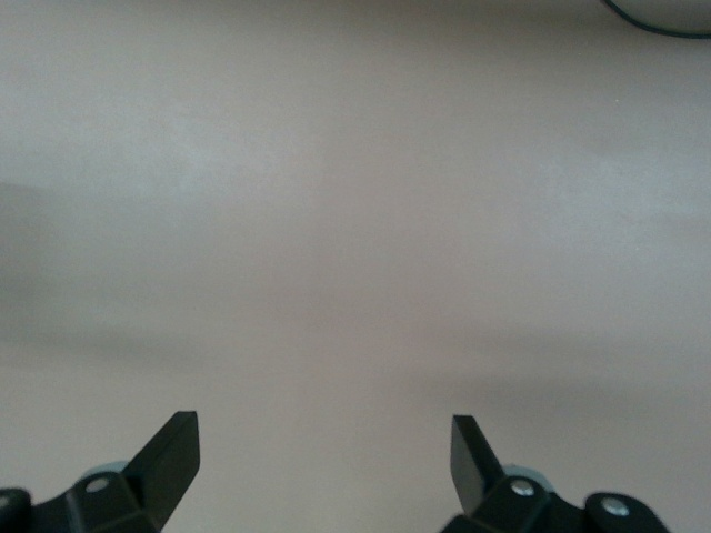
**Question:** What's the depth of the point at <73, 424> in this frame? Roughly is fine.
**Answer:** 60 centimetres.

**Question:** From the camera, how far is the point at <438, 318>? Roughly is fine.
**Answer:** 57 centimetres.

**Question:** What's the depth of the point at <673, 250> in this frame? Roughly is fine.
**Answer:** 56 centimetres.

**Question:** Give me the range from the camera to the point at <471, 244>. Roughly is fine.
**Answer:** 56 centimetres.

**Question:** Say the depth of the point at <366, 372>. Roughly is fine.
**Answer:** 58 centimetres.

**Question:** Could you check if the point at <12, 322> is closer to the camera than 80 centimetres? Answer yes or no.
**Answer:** Yes.

